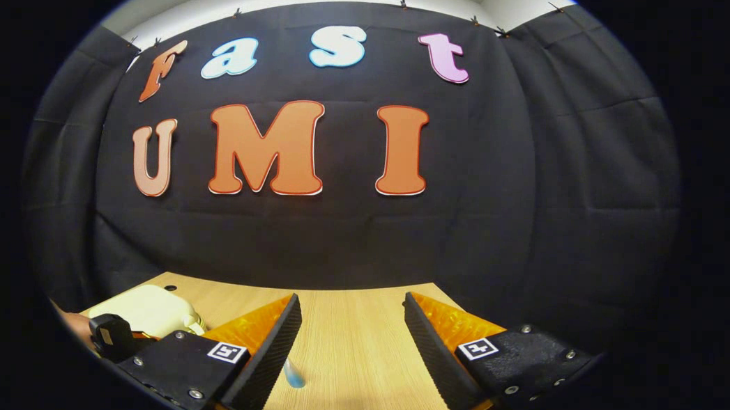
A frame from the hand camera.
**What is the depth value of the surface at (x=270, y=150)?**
59.6 cm.

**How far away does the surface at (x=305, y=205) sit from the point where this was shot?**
65.1 cm.

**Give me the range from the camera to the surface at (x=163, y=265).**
62.0 cm.

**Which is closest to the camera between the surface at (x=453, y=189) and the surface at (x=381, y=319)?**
The surface at (x=381, y=319).

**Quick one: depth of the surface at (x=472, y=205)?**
73.2 cm.

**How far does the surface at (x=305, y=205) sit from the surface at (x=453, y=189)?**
48.5 cm.

